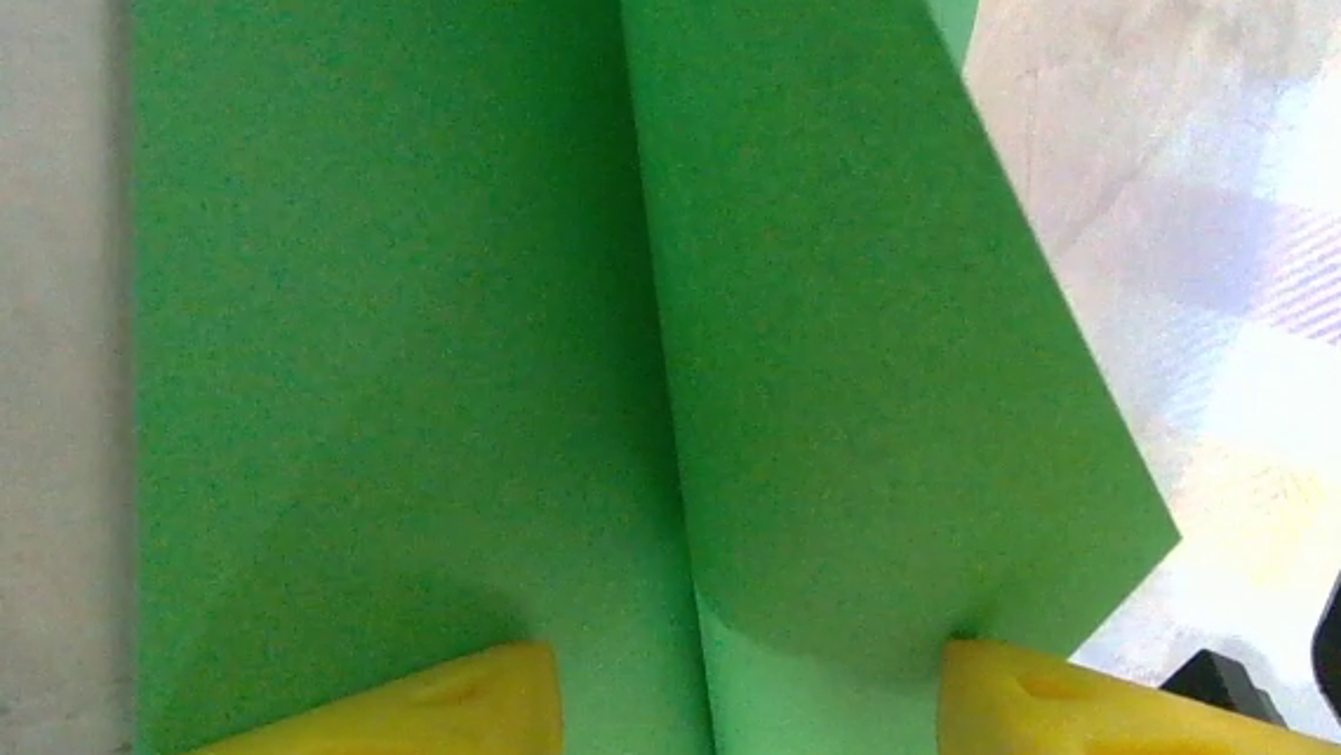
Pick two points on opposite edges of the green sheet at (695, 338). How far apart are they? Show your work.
True size ≈ 7.0 cm
Edge pixels: (135, 338), (1078, 338)
Size in the image = 1078 - 135 = 943 px
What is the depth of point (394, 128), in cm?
6.9
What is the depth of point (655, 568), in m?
0.109
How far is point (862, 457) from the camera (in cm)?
8.4
